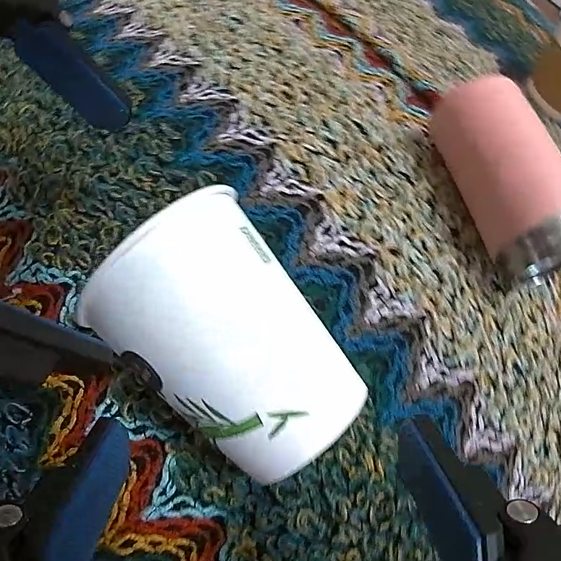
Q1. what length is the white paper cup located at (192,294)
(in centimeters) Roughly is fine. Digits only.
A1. 9

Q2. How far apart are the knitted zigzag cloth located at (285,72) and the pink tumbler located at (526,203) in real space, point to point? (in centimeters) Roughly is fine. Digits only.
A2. 16

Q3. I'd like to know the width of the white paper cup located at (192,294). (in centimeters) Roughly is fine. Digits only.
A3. 6

